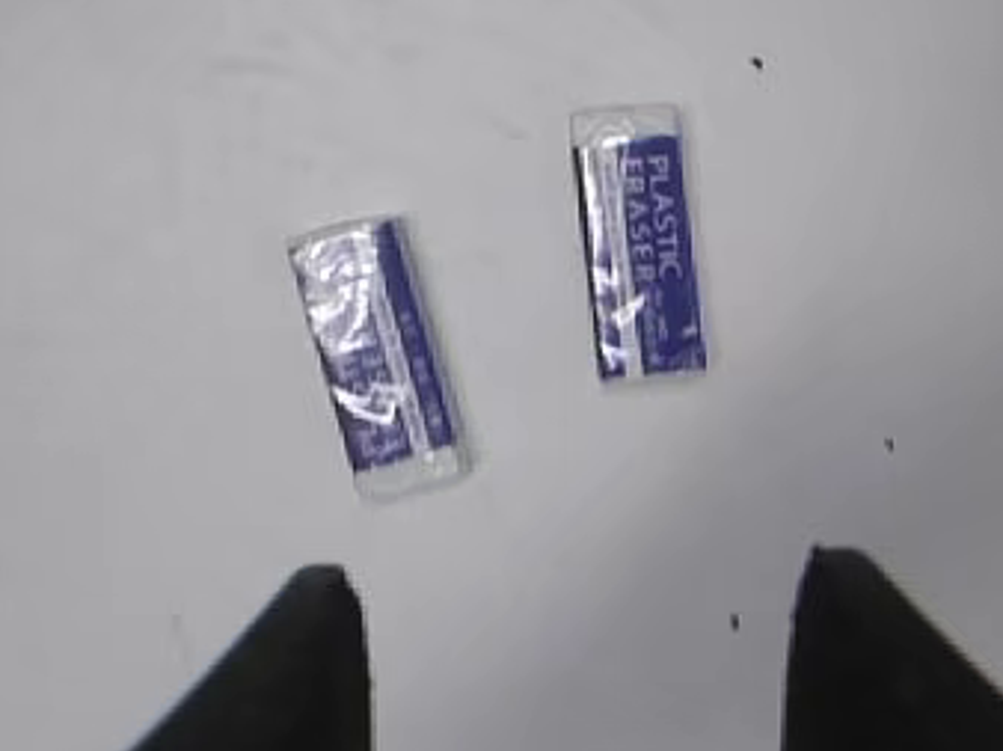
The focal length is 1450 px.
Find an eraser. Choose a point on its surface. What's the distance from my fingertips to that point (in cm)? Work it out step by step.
Where the fingertips would meet: at (578, 675), depth: about 12.1 cm
Eraser: at (387, 378), depth: about 26.2 cm
Forward = object depth - fingertip depth = 26.2 - 12.1 = 14.1 cm
Right of the fingertips: about -3.6 cm
Down from the fingertips: about -2.4 cm
Distance = sqrt(forward^2 + right^2 + down^2) = sqrt(14.1^2 + (-3.6)^2 + (-2.4)^2) = 14.7 cm
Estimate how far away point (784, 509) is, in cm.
27.2
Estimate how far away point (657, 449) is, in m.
0.271
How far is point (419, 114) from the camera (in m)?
0.265
